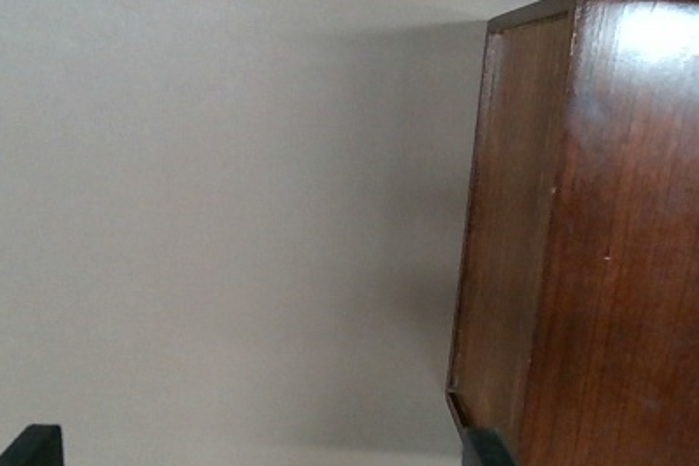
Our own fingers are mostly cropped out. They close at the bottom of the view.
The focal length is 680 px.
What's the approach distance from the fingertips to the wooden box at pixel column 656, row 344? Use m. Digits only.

0.237

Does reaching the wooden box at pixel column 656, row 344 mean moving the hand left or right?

right

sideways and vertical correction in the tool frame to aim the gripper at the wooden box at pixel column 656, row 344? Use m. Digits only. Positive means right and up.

0.220, -0.041

